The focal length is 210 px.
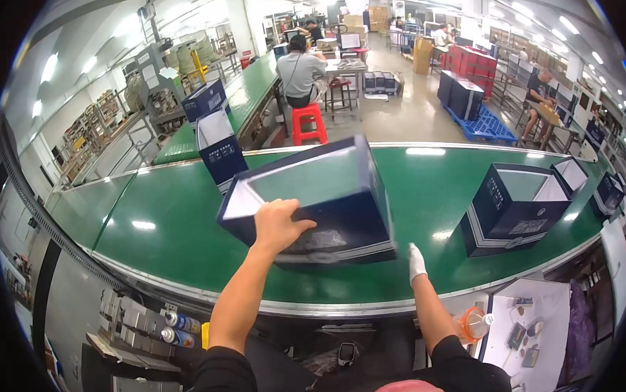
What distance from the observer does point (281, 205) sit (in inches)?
15.00

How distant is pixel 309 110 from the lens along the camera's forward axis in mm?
2097

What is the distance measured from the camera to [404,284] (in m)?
0.699

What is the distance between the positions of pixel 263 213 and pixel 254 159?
935 mm

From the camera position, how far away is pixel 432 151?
100.1cm

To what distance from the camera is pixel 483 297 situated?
1.541 feet

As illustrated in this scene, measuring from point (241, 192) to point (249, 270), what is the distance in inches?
12.30

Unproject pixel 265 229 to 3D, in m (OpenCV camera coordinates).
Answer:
(-0.083, 0.058, 0.366)

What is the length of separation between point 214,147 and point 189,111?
0.799m

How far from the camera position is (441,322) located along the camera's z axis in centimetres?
35.8

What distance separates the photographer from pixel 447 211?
2.479ft

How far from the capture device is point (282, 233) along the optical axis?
369mm

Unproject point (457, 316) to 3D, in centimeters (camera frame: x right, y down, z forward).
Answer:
(38.1, 32.5, 40.0)

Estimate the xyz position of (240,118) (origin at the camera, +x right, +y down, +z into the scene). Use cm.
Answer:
(-56.5, -59.0, 150.3)

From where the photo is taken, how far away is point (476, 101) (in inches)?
75.17

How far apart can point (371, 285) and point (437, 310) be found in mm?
369

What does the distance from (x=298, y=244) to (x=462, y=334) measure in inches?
19.56

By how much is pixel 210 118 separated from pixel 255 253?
86.8 centimetres
